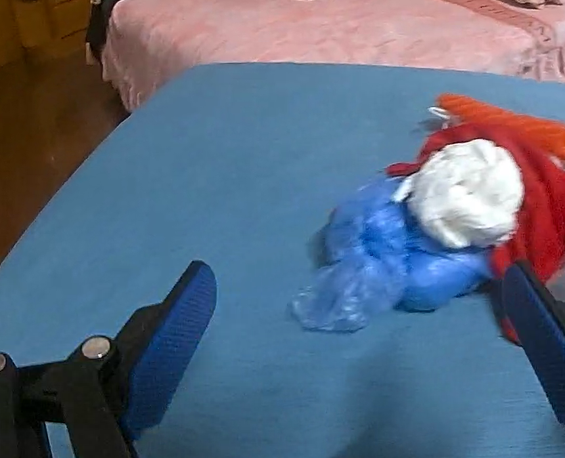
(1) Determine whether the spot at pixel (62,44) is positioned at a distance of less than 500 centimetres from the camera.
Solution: yes
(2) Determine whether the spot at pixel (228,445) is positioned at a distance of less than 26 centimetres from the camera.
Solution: yes
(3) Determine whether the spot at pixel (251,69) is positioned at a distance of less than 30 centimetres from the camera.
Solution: no
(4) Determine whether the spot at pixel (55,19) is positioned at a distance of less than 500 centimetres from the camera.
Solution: yes
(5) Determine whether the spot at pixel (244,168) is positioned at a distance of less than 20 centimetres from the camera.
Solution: no
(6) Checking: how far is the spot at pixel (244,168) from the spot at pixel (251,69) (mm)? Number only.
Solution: 206
